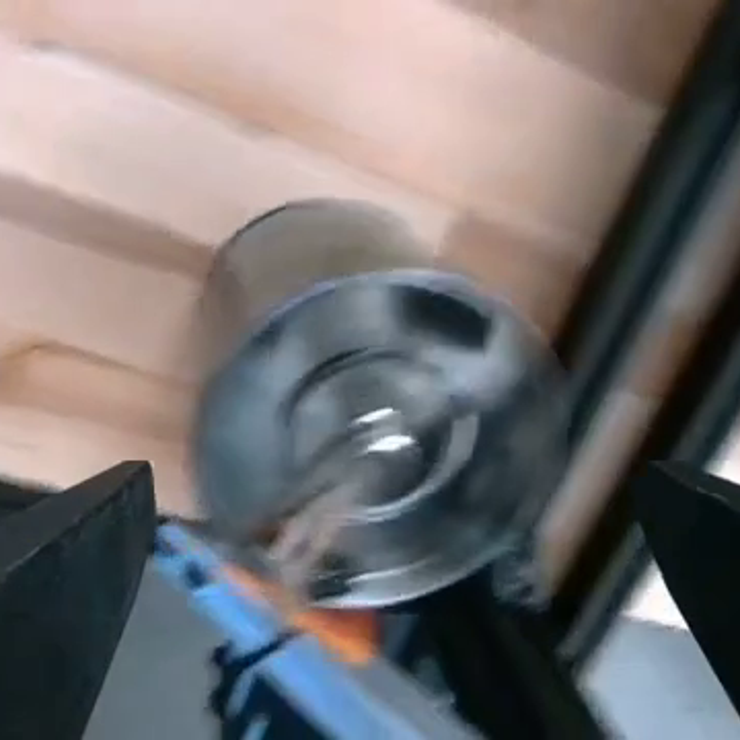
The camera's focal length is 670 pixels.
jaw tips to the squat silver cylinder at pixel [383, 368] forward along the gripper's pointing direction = 0.030 m
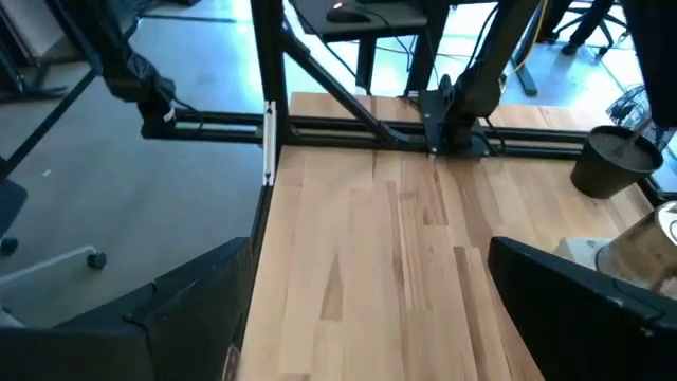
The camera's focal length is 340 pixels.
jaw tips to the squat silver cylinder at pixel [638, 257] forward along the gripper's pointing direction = 0.201 m
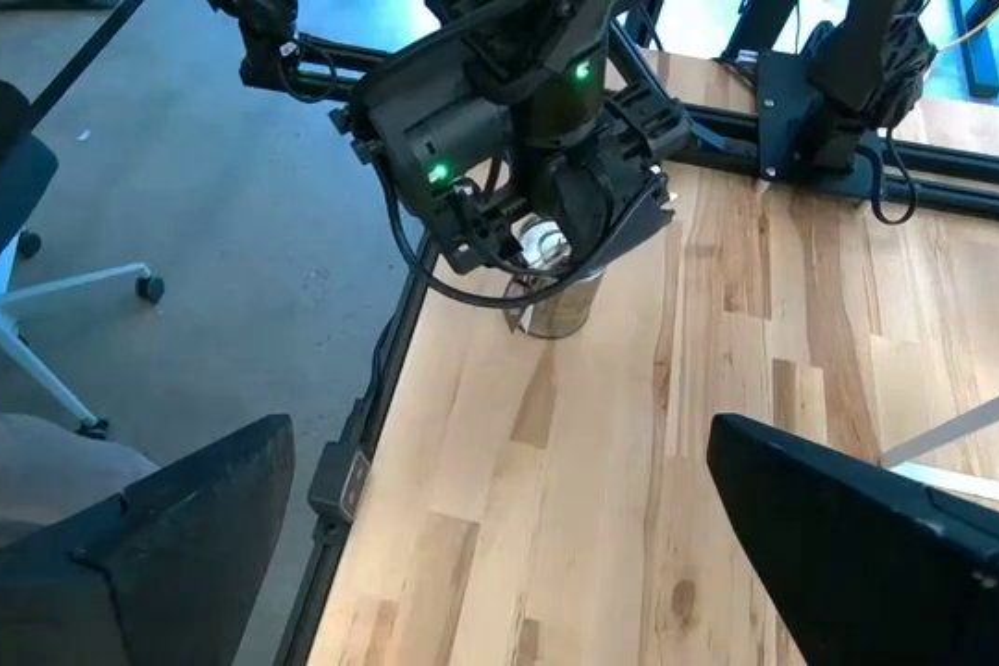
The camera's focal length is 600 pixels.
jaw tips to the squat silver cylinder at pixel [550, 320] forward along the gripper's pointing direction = 0.394 m
